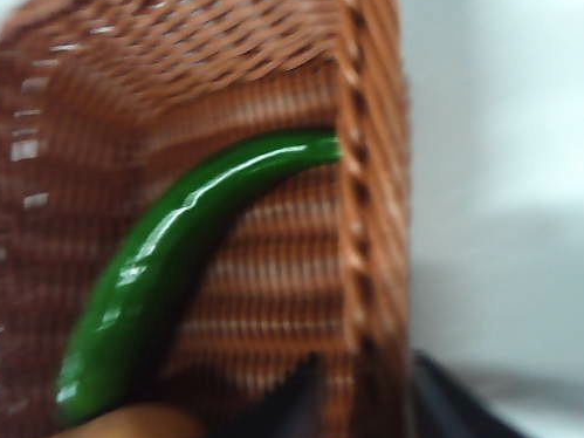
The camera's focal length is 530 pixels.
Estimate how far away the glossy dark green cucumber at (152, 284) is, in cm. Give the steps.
Physical span ≈ 13.7 cm
Edges: (56, 393), (290, 130)
Apparent span = sqrt((290 - 56)^2 + (393 - 130)^2) = 352 px
Depth = focal length * physical span / apparent span = 530 * 13.7 / 352 = 20.6 cm
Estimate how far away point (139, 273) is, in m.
0.20
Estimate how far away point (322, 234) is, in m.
0.20
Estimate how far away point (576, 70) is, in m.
0.17
